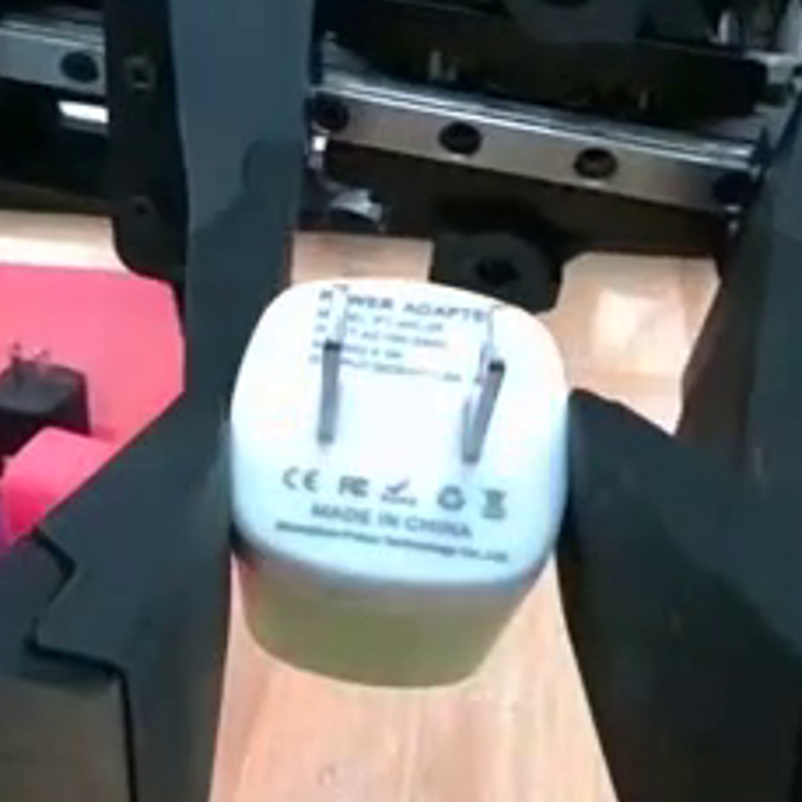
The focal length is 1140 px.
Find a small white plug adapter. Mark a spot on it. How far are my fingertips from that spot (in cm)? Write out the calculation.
Where the fingertips would meet: at (385, 438), depth ≈ 10.9 cm
Small white plug adapter: at (397, 401), depth ≈ 9.5 cm
Ahead = object depth - fingertip depth = 9.5 - 10.9 = -1.4 cm
Right of the fingertips ≈ 0.0 cm
Down from the fingertips ≈ -0.5 cm
Distance = √(ahead² + right² + down²) = √((-1.4)² + 0.0² + (-0.5)²) = 1.5 cm
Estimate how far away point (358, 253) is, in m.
0.591
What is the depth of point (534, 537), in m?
0.091
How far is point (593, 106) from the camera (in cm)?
16.4
